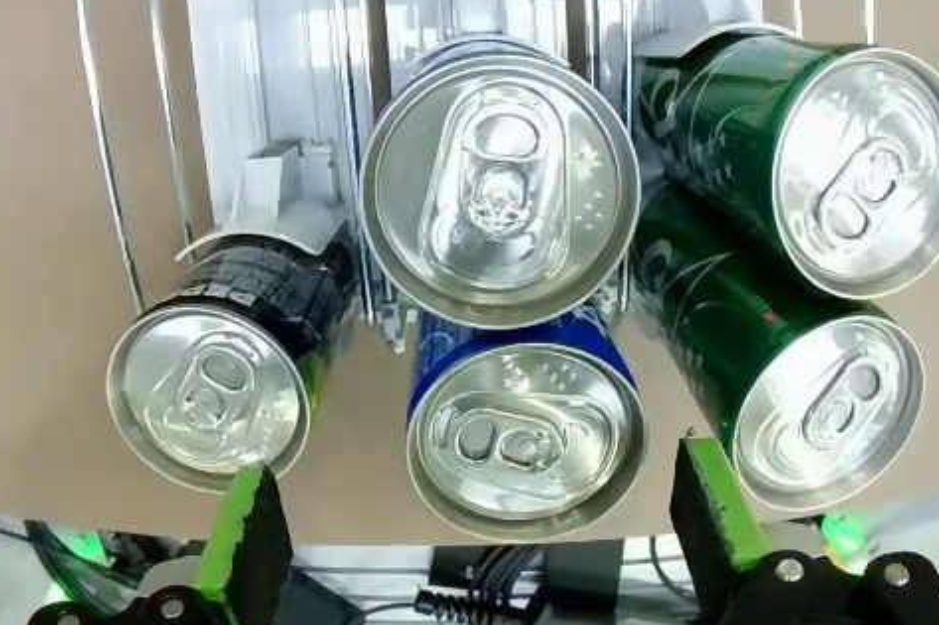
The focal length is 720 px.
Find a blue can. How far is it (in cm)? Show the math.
Position in the image: (527, 443)
Opposite edges: (409, 432), (641, 418)
Span in the image = sqrt((641 - 409)**2 + (432 - 418)**2) = 232 px
Real span ~ 4.9 cm
Depth = focal length * real span / span in the image = 720 * 4.9 / 232 = 15.2 cm
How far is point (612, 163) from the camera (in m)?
0.124
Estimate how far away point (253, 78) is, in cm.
25.6
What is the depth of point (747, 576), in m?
0.093
